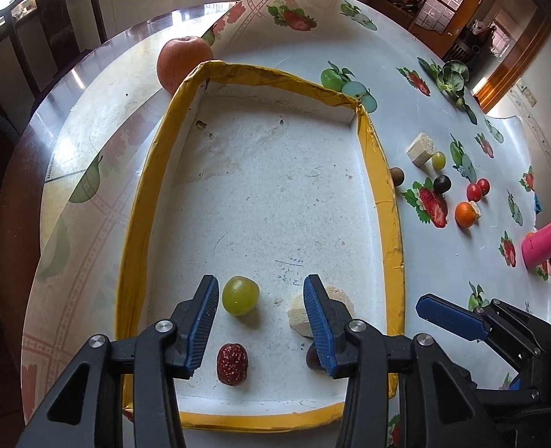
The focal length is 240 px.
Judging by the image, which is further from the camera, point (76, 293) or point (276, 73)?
point (276, 73)

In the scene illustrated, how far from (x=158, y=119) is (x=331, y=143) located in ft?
0.62

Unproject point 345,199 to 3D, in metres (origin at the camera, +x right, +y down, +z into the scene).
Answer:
(0.066, -0.023, 0.216)

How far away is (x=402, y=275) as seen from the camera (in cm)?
15.8

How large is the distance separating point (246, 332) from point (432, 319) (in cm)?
13.0

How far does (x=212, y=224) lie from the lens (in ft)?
0.58

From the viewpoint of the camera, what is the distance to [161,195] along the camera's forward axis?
0.524ft

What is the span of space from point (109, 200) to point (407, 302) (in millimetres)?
284

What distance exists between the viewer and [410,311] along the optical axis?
0.19 meters

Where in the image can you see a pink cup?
[543, 242]

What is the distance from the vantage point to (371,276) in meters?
0.19

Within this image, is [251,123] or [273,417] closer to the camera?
[273,417]

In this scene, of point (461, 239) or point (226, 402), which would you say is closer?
point (226, 402)

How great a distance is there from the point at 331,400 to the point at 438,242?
21.2 cm

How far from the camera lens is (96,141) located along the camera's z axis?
21.7 centimetres

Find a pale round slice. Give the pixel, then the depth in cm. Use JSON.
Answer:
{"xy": [299, 316], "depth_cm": 15.1}

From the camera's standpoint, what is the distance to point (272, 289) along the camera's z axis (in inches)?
6.67

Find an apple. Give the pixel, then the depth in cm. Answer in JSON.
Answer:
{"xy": [182, 64], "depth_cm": 18.9}

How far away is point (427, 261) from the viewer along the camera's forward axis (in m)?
0.22

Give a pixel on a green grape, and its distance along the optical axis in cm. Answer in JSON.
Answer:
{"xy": [240, 296], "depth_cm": 14.4}

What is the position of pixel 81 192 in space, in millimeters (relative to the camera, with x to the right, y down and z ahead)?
(-142, -23, 130)

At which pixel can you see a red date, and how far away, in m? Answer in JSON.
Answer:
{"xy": [232, 363], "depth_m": 0.128}
